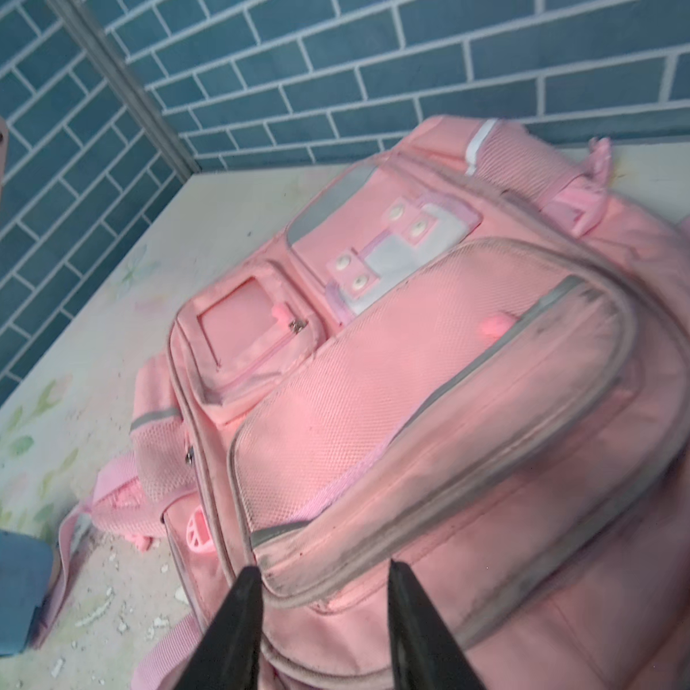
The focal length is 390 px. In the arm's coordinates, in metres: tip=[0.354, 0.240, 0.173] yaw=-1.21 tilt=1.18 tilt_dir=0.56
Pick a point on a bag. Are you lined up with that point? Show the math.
Bag: at (471, 386)
Going straight down, the gripper lands at: (417, 630)
Offset right in the image ≈ 0.049 m
Offset up in the image ≈ 0.090 m
Image right, in the arm's axes = (cos(yaw), sin(yaw)) = (cos(-1.21), sin(-1.21)) = (0.353, -0.936)
Image up, in the arm's axes = (-sin(yaw), cos(yaw)) = (0.936, 0.353)
Move = offset right · image right + offset up · image up = 0.049 · (0.353, -0.936) + 0.090 · (0.936, 0.353) = (0.102, -0.014) m
Target = tip + move = (0.354, 0.240) + (0.102, -0.014) = (0.456, 0.226) m
Distance to move = √(0.102² + (-0.014)²) = 0.103 m
Lined up (within 0.02 m)? 0.103 ≥ 0.02, so no
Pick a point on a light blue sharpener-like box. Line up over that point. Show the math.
Light blue sharpener-like box: at (0, 590)
Going straight down, the gripper lands at: (417, 630)
Offset right in the image ≈ -0.330 m
Offset up in the image ≈ 0.040 m
Image right, in the arm's axes = (cos(yaw), sin(yaw)) = (cos(-1.21), sin(-1.21)) = (0.353, -0.936)
Image up, in the arm's axes = (-sin(yaw), cos(yaw)) = (0.936, 0.353)
Move = offset right · image right + offset up · image up = -0.330 · (0.353, -0.936) + 0.040 · (0.936, 0.353) = (-0.079, 0.323) m
Target = tip + move = (0.354, 0.240) + (-0.079, 0.323) = (0.275, 0.563) m
Distance to move = √((-0.079)² + 0.323²) = 0.333 m
Already lined up (within 0.02 m)? 0.333 ≥ 0.02, so no
